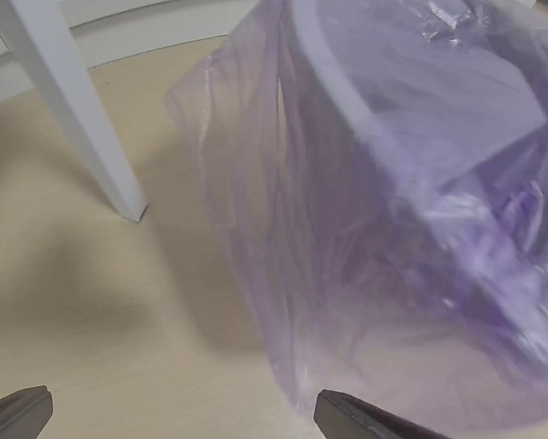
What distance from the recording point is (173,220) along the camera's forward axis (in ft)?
1.009

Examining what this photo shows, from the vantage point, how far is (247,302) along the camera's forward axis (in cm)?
28.8

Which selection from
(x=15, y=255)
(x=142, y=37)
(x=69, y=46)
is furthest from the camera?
(x=142, y=37)

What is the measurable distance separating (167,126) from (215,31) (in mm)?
217

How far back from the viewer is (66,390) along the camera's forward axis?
21.1 cm

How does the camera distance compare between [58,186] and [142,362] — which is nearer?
[142,362]

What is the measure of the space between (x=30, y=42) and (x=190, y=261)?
0.780ft

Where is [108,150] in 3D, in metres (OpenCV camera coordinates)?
(-0.121, -0.056, 0.196)

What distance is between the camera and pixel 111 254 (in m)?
0.277

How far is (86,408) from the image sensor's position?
0.209m

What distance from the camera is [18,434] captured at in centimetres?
4.7

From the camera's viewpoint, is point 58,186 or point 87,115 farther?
point 58,186

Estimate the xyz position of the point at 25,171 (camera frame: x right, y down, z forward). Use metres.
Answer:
(-0.323, -0.075, 0.296)

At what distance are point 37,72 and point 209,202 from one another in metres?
0.222

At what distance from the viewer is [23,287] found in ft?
0.784

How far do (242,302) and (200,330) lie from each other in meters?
0.050

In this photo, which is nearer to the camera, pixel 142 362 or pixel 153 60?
pixel 142 362

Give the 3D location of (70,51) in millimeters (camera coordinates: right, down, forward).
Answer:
(-103, -98, 124)

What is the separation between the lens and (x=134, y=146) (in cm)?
34.0

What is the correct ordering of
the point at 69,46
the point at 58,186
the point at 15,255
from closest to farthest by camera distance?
1. the point at 69,46
2. the point at 15,255
3. the point at 58,186

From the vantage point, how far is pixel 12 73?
0.313 m

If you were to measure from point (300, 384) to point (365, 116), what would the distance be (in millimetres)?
257

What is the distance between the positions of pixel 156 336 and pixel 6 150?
0.354 m
